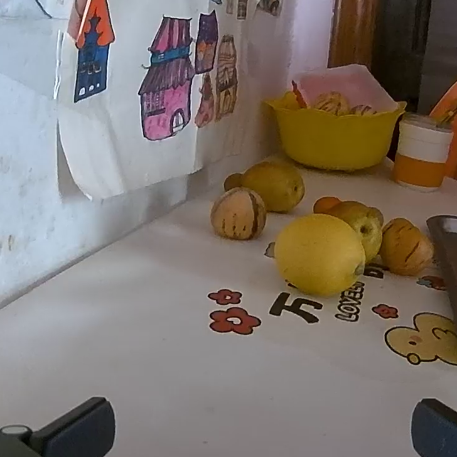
(1) Of the yellow-green fruit at (320, 254) and the big yellow fruit at (278, 183), is the yellow-green fruit at (320, 254) the one that isn't nearer the camera?
a) yes
b) no
Solution: b) no
(2) Taking horizontal pixel position as a number rising toward the right, does the big yellow fruit at (278, 183) score lower than the orange-white cup?
a) yes
b) no
Solution: a) yes
(3) To drag the orange-white cup toward the middle of the image, which side of it do you hold, right or left?
a) right
b) left
Solution: b) left
(4) In a top-to-bottom list of what's in the photo, would the yellow-green fruit at (320, 254) be placed after the big yellow fruit at (278, 183)?
a) no
b) yes
Solution: b) yes
